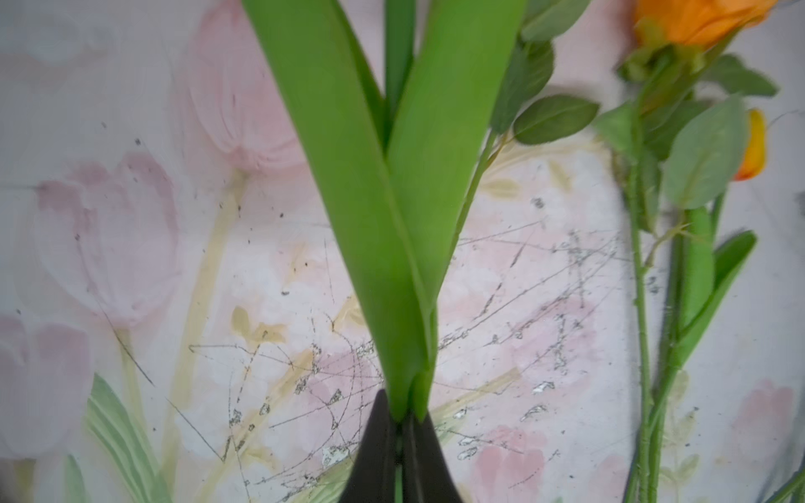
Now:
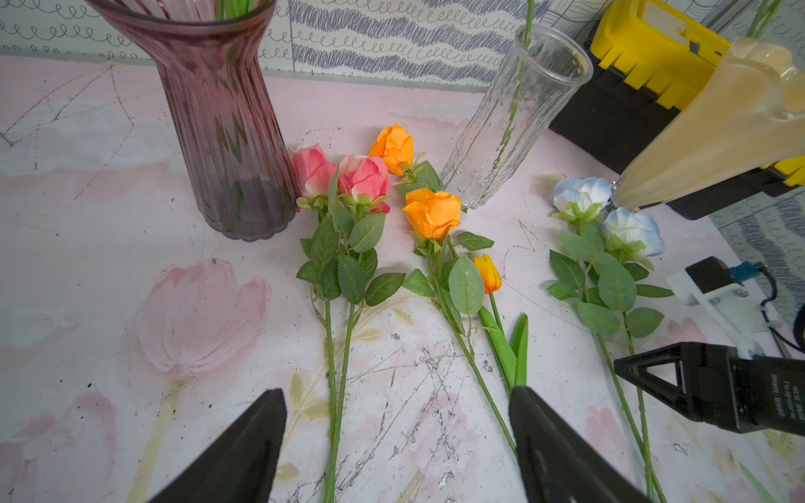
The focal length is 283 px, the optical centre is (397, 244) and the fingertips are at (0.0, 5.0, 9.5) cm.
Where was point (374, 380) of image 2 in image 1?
[492, 251]
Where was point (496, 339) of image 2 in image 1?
[694, 256]
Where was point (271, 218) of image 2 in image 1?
out of view
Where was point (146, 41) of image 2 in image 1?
out of view
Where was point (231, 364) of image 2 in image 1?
[304, 170]
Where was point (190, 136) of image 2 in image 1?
out of view
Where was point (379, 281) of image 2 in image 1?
[548, 105]
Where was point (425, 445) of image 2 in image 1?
[532, 347]
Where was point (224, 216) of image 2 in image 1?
out of view
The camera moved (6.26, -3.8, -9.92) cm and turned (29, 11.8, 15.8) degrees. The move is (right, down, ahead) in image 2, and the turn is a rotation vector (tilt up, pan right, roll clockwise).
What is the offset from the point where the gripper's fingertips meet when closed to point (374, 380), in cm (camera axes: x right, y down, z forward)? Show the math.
In image 1: (492, 251)
Lens distortion: small
Without the rotation = (492, 251) rotated by (-29, -11.8, -15.8) degrees = (457, 382)
Parallax in x = 457 - 374 = 83 px
Pixels from centre = 457 - 397 = 60 px
Depth = (focal length * move right - pixels from centre * move ahead) / parallax = (283 * 6.26 - 60 * (-9.92)) / 83 = (1771.58 - (-595.2)) / 83 = 2366.78 / 83 = 28.5 cm
Right of the camera ~ -2.2 cm
Down from the camera ~ 12.8 cm
Offset = (right, down, depth) - fingertips = (-2.2, 12.8, 28.5) - (0.0, 5.0, 9.5) = (-2.2, 7.8, 19.0) cm
Between the fingers? no
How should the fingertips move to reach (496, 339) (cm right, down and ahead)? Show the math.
In image 1: (694, 256)
Lens distortion: small
Without the rotation = (694, 256) rotated by (-29, -11.8, -15.8) degrees = (620, 325)
Parallax in x = 620 - 496 = 124 px
Pixels from centre = 620 - 397 = 223 px
Depth = (focal length * move right - pixels from centre * move ahead) / parallax = (283 * 6.26 - 223 * (-9.92)) / 124 = (1771.58 - (-2212.16)) / 124 = 3983.74 / 124 = 32.1 cm
Right of the camera ~ 11.3 cm
Down from the camera ~ 10.1 cm
Offset = (right, down, depth) - fingertips = (11.3, 10.1, 32.1) - (0.0, 5.0, 9.5) = (11.3, 5.1, 22.6) cm
Between the fingers? no
